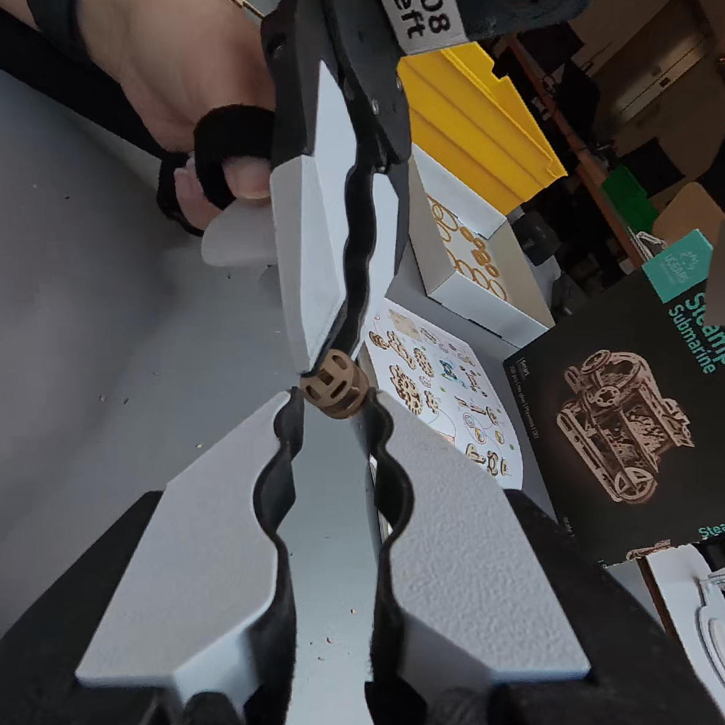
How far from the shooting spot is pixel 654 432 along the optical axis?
34.5 centimetres

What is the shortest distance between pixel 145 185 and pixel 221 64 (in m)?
0.10

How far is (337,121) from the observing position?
18.0 centimetres

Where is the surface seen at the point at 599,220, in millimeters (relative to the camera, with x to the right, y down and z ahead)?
(1038, -595, 2344)

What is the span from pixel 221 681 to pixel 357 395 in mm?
98

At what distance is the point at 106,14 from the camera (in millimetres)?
227

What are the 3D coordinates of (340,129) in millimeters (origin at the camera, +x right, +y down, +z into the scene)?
(-8, -76, 180)

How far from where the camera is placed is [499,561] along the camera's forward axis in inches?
3.01

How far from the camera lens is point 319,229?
15.7 cm

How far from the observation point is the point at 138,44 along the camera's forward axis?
0.724 feet

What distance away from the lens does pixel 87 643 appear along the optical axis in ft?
0.20

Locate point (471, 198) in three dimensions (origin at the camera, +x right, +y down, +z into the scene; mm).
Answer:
(120, -176, 592)

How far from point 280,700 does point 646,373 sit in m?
0.33

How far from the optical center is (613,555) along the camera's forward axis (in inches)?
13.22

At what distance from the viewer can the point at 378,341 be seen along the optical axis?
0.33 m
